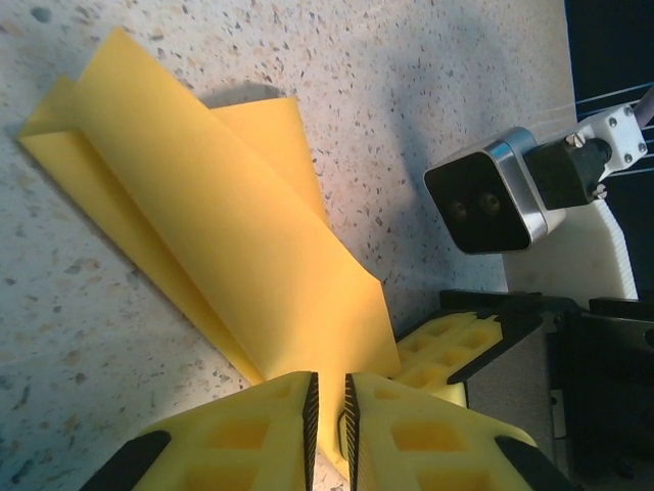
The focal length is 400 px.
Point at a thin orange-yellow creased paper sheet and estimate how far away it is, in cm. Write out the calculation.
Location: (284, 317)
Edges: (94, 56), (397, 369)
Apparent size = sqrt((397 - 94)^2 + (369 - 56)^2) = 436 px
True size: about 12.0 cm
Distance from the camera = focal length * true size / apparent size = 400 * 12.0 / 436 = 11.0 cm
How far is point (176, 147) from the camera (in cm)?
8.2
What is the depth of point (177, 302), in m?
0.096
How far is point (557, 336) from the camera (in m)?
0.133
